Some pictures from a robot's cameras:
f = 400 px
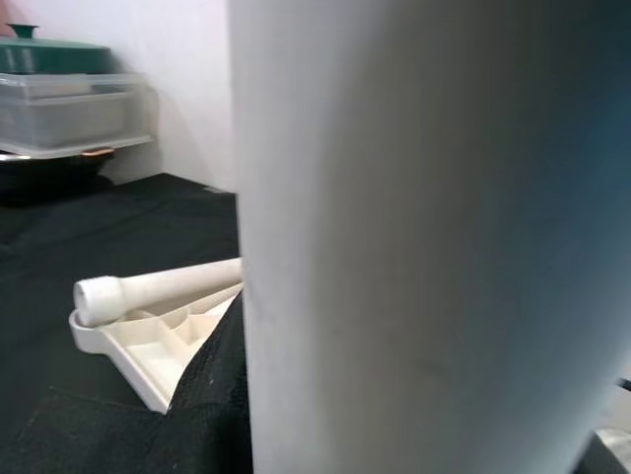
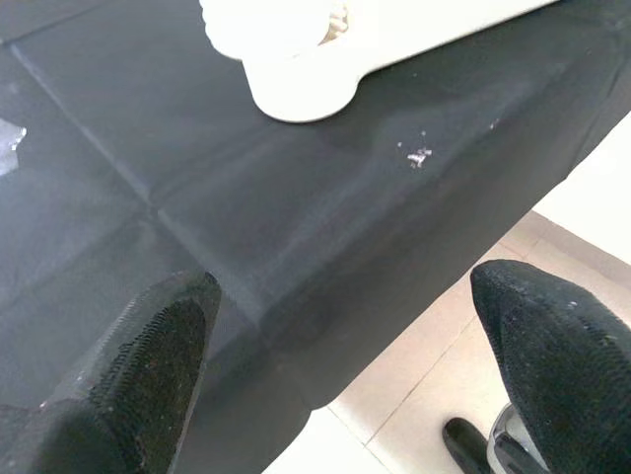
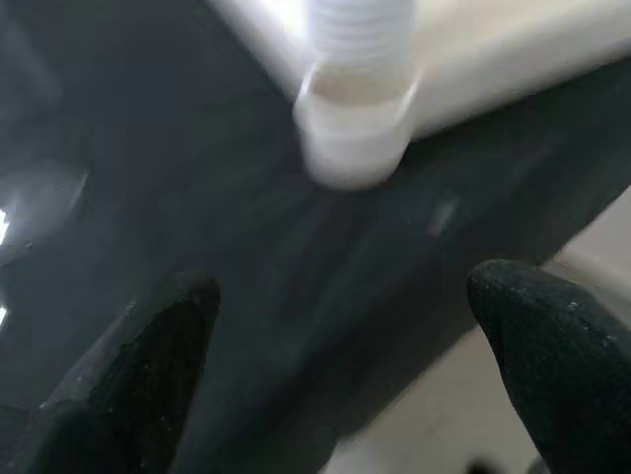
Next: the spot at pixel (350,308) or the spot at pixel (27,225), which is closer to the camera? spot at pixel (350,308)
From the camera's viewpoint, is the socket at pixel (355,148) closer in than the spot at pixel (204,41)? yes
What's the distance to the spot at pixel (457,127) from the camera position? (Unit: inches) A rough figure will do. 9
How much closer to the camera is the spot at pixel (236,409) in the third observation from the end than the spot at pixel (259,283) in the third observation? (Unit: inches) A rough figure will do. 5
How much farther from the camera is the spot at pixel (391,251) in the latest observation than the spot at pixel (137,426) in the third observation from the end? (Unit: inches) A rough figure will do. 5
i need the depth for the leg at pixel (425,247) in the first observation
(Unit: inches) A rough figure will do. 2
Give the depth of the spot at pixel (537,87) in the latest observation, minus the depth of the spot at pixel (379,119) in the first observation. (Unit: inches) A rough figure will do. 8
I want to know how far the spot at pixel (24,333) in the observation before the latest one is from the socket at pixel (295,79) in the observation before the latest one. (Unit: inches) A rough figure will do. 7
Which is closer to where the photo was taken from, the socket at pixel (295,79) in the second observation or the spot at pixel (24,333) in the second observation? spot at pixel (24,333) in the second observation
